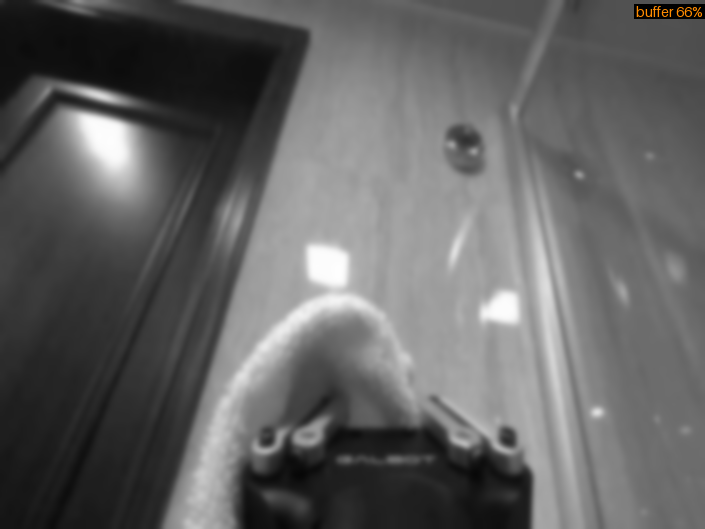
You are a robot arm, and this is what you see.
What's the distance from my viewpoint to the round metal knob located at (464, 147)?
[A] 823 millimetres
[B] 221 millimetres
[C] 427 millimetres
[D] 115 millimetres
[A]

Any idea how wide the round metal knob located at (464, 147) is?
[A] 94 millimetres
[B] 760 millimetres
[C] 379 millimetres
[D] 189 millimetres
[A]

